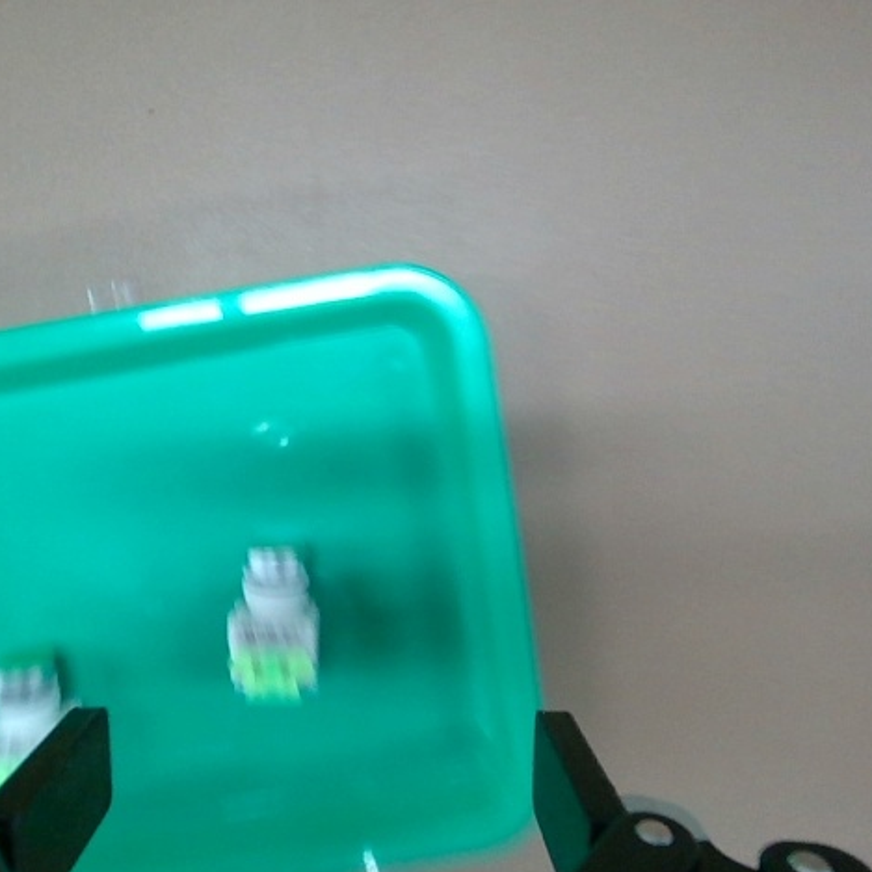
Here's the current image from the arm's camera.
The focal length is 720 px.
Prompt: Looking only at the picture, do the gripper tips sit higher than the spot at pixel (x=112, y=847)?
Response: Yes.

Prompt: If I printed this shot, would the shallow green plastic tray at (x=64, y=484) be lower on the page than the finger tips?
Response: No.

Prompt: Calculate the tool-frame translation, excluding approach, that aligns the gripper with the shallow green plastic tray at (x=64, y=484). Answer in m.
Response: It's 0.128 m left and 0.035 m up in the gripper's frame.

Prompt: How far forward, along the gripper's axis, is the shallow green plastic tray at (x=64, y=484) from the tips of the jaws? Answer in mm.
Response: About 163 mm along the axis.

